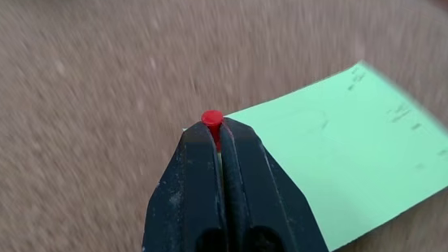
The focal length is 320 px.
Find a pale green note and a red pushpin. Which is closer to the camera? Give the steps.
Pale green note: pixel (358, 145), depth ~ 11.7 cm
Red pushpin: pixel (212, 119), depth ~ 9.6 cm
Comparison: 9.6 < 11.7
Answer: red pushpin
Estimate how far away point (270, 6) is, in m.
0.166
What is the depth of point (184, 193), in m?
0.064
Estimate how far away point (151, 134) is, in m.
0.122
